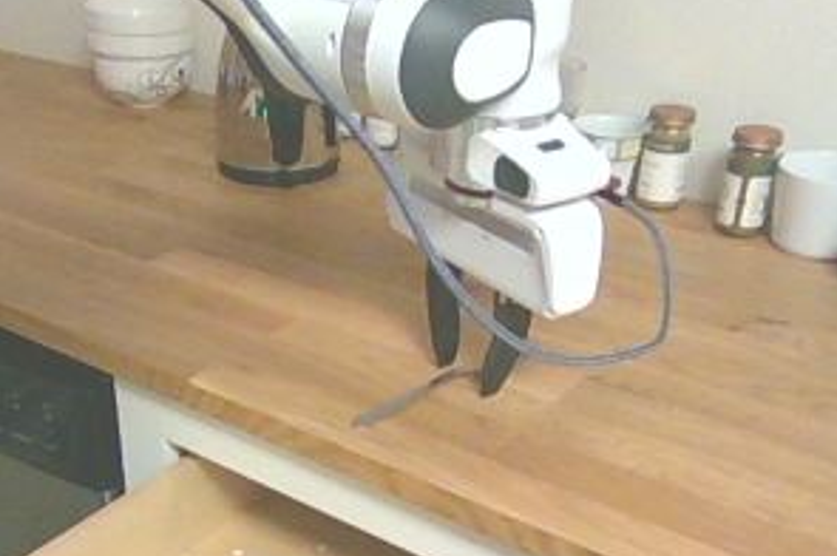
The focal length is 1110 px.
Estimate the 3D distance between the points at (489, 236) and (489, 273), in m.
0.027
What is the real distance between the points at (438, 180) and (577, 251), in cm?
13.4
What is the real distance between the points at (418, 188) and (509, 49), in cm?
19.3
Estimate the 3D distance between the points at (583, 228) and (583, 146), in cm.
5.7
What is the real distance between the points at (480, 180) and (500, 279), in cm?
7.6
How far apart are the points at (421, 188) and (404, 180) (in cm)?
1.8
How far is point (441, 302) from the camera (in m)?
0.861
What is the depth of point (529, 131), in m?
0.719
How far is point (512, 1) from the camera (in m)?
0.636
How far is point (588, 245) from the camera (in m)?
0.719
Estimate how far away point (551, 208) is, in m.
0.711
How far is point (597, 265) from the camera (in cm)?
72.9
